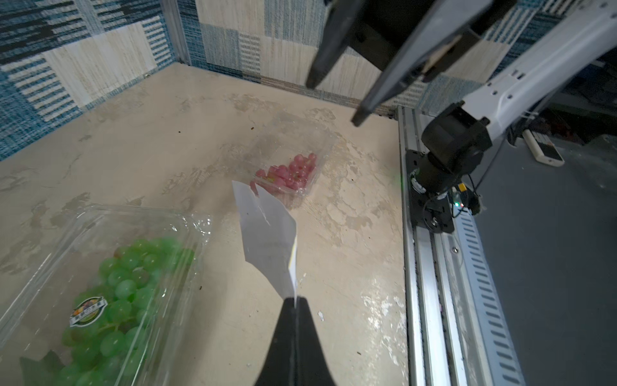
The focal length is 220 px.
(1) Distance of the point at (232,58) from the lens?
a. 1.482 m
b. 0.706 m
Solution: b. 0.706 m
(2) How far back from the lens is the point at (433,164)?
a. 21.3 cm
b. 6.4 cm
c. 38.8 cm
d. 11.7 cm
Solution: c. 38.8 cm
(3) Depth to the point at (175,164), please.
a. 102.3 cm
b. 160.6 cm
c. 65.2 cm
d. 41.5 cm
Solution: d. 41.5 cm
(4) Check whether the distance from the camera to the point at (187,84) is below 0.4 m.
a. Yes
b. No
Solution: b. No
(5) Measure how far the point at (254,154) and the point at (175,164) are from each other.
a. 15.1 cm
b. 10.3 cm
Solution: a. 15.1 cm
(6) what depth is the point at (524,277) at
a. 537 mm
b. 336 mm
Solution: b. 336 mm
